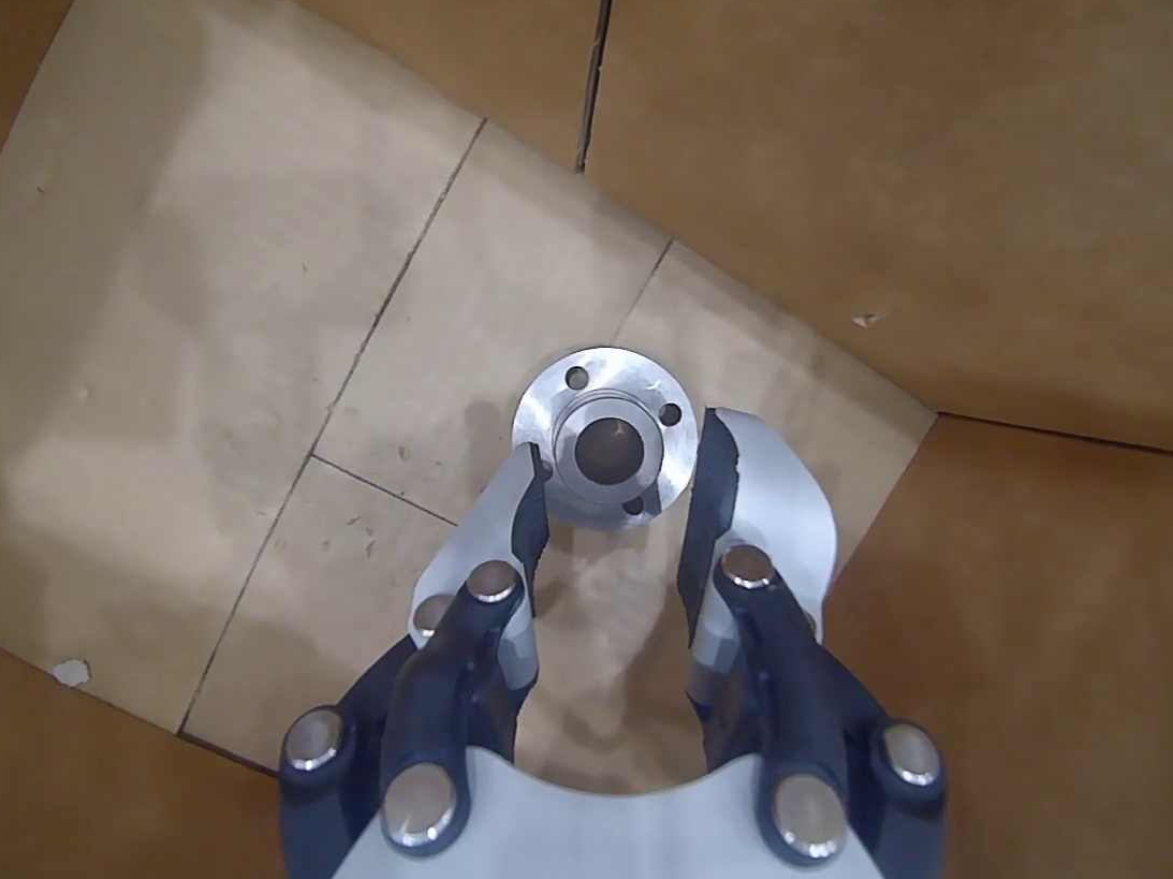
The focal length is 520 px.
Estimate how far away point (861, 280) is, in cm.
11.3
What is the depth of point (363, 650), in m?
0.17
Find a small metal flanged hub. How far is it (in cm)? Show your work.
Pixel: (609, 422)
Edge pixels: (566, 357), (651, 518)
Size in the image = sqrt((651 - 566)**2 + (518 - 357)**2) = 182 px
Actual size ~ 5.4 cm
Depth = focal length * actual size / size in the image = 520 * 5.4 / 182 = 15.4 cm
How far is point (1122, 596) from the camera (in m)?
0.10
